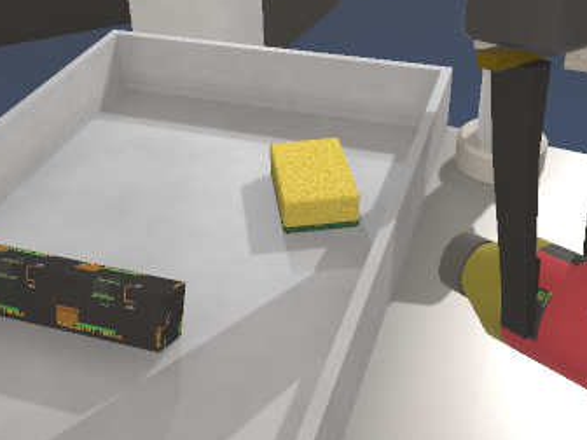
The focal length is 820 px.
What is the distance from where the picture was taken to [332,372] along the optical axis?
509mm

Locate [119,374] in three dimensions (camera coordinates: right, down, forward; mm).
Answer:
(-128, 113, 610)

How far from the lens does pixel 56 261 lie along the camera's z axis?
0.649 metres

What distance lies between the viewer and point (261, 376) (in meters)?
0.606

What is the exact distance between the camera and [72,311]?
2.040ft

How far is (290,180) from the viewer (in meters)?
0.754

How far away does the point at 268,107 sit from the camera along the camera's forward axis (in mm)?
944

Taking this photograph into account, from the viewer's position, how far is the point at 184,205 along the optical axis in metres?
0.787

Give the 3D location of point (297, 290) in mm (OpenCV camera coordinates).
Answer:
(3, 58, 682)

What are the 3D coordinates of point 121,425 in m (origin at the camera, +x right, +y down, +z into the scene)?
(-0.118, 0.140, 0.572)

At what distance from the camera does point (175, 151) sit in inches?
34.23

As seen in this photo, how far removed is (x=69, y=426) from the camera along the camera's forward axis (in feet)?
1.876
